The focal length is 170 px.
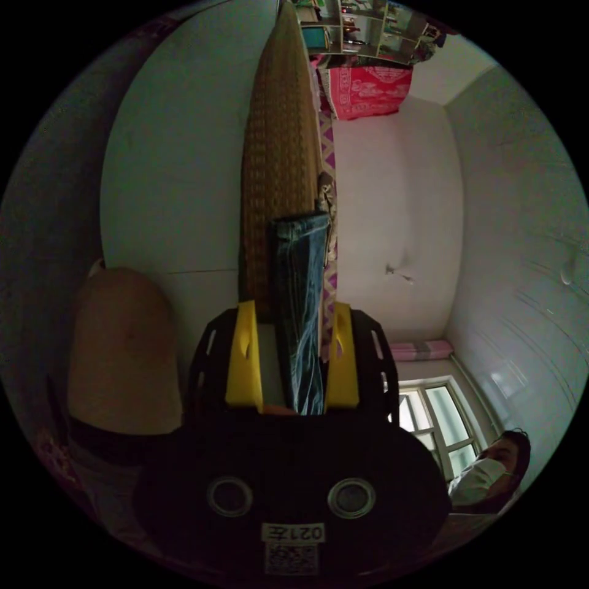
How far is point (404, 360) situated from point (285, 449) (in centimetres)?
224.9

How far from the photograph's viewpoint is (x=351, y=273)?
6.153 ft

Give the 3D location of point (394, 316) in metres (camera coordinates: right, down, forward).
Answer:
(1.179, 0.189, 1.938)

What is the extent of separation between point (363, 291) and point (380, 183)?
1.226 m

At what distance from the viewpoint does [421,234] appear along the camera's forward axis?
5.152 ft

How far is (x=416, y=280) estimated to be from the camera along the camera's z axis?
1748mm

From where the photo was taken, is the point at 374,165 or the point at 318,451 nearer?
the point at 318,451

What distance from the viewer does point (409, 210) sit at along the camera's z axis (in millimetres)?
1515

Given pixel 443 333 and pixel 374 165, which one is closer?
pixel 374 165

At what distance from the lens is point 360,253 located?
1781mm

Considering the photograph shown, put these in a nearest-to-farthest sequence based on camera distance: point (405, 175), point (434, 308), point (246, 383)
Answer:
point (246, 383)
point (405, 175)
point (434, 308)

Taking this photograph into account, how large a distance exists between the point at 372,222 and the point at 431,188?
900mm

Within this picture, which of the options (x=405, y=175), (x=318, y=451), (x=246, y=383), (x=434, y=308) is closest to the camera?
(x=318, y=451)

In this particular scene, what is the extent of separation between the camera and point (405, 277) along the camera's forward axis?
1747 millimetres

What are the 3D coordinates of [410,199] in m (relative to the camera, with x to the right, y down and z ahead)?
(1.232, -1.102, 1.470)

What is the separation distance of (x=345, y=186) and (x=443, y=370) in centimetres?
232.1

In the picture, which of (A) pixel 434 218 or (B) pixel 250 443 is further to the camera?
(A) pixel 434 218

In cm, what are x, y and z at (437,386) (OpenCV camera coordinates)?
(158.3, 97.6, 144.8)

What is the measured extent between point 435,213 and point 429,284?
2.794 feet

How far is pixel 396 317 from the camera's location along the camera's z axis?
1937mm

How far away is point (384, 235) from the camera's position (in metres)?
1.666

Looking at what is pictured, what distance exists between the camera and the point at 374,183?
149.6 cm

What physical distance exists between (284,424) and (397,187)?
7.147 ft
